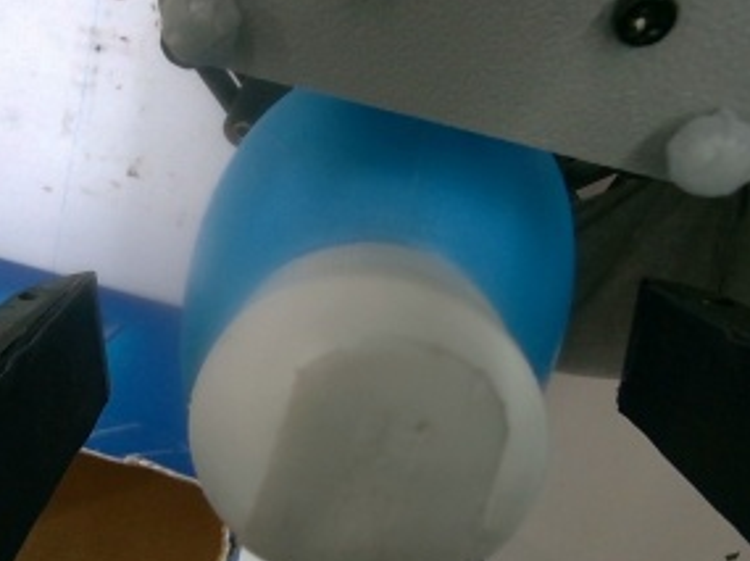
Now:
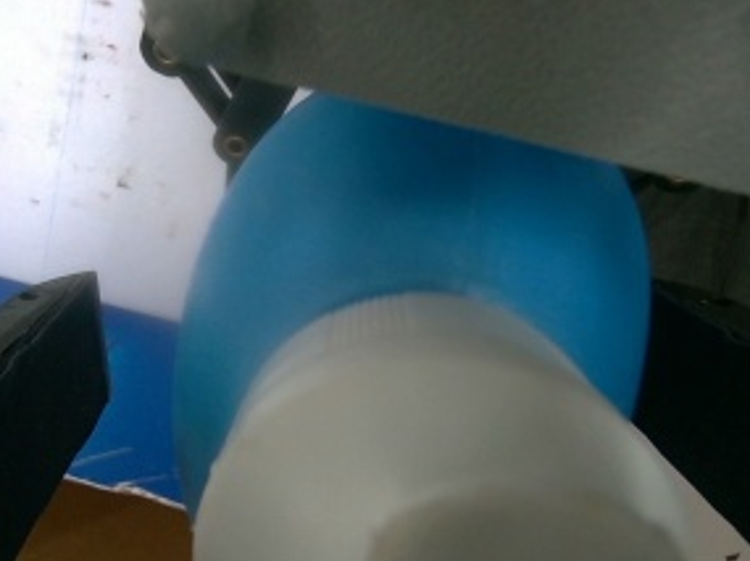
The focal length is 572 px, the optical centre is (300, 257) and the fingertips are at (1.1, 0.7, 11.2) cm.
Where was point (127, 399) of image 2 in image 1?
[133, 380]
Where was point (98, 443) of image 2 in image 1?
[108, 418]
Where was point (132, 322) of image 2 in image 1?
[138, 310]
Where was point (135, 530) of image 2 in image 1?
[142, 507]
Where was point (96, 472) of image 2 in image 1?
[106, 444]
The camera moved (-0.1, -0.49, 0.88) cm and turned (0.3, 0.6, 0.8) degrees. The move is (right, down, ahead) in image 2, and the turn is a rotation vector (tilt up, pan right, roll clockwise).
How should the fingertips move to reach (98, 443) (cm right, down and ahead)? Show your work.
In image 1: (108, 418)
Lens distortion: small
Corrected for the turn = (108, 418) rotated by (-0.3, -0.6, -0.8) degrees = (103, 425)
Disparity in y = 425 - 443 = -18 px
Pixels from centre = 425 - 257 = 168 px
Depth = (focal length * move down - pixels from centre * move ahead) / disparity = (572 * (-0.49) - 168 * 0.88) / (-18) = (-280.28 - 147.84) / (-18) = -428.12 / (-18) = 23.8 cm
Right of the camera = (x - centre x) * depth / focal length = (98 - 300) * 23.8 / 572 = -8.4 cm
Down from the camera = (y - centre y) * depth / focal length = (443 - 257) * 23.8 / 572 = 7.7 cm
Offset = (right, down, depth) - fingertips = (-8.4, 7.7, 23.8) - (1.1, 0.7, 11.2) = (-9.5, 7.0, 12.6) cm
Would closing now pinch that exact spot? no
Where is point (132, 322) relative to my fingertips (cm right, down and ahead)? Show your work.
In image 1: (138, 310)
Lens distortion: small
Corrected for the turn = (138, 310) rotated by (-0.3, -0.6, -0.8) degrees = (132, 315)
Disparity in y = 315 - 322 = -7 px, too small to triangulate
Estimated depth: about 35.0 cm
Right of the camera = (x - centre x) * depth / focal length = (132 - 300) * 35.0 / 572 = -10.3 cm
Down from the camera = (y - centre y) * depth / focal length = (322 - 257) * 35.0 / 572 = 4.0 cm
Offset = (right, down, depth) - fingertips = (-10.3, 4.0, 35.0) - (1.1, 0.7, 11.2) = (-11.4, 3.3, 23.8) cm
Would closing now pinch that exact spot? no
